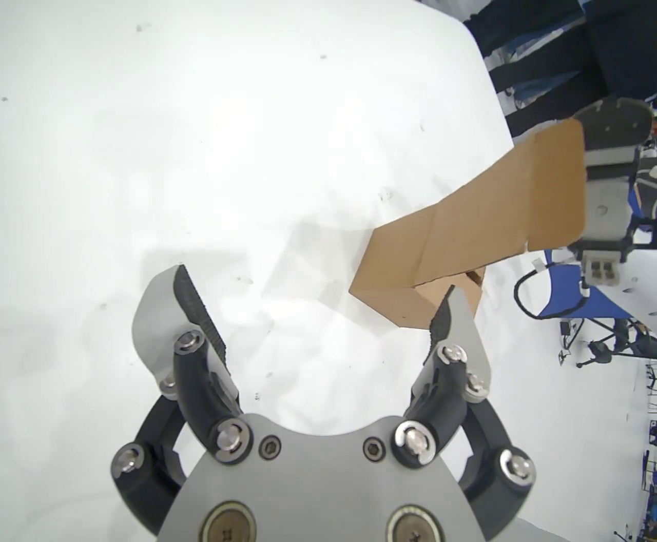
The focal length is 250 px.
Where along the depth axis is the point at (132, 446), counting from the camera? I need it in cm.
Estimated at 6.6 centimetres.
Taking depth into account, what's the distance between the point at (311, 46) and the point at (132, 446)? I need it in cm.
roughly 36.1 centimetres
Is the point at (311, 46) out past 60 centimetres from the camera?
No.
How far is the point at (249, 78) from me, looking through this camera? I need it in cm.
It's about 21.9 centimetres away.
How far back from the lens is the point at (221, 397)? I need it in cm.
I'd say 7.2 centimetres.
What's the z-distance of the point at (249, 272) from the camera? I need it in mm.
202 millimetres or so.
